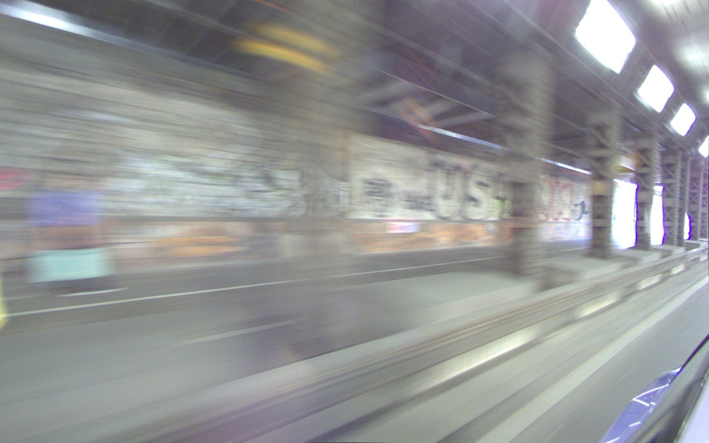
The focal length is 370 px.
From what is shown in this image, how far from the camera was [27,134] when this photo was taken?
6245 mm

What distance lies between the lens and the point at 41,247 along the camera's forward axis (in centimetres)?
509

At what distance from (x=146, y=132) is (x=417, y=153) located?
27.9 ft

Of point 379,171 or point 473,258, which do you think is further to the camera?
point 379,171

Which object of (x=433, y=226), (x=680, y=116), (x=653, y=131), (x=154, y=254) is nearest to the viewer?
(x=154, y=254)

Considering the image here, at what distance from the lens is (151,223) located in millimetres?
7380

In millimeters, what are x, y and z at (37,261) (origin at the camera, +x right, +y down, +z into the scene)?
(-4311, 594, 5066)

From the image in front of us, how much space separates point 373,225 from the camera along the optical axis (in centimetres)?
1135

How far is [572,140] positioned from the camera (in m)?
15.9

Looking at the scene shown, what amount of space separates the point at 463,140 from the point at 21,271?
537 inches

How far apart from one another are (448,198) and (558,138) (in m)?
5.66

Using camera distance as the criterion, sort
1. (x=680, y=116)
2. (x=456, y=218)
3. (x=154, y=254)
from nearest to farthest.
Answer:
(x=154, y=254) < (x=680, y=116) < (x=456, y=218)

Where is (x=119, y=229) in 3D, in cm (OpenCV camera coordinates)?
(-441, 22, 702)

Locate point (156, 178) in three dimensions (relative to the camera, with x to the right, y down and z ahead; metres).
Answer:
(-3.97, -0.78, 7.54)

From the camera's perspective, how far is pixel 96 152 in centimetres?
689

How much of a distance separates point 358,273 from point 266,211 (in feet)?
9.97

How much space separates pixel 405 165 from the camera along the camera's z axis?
12.5 metres

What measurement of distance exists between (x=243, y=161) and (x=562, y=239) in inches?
724

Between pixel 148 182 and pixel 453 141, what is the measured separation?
1068 cm

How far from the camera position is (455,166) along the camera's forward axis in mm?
14332

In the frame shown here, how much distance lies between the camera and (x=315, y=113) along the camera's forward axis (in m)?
2.50

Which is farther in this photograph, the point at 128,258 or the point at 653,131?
the point at 653,131

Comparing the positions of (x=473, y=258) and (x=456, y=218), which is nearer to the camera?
(x=473, y=258)
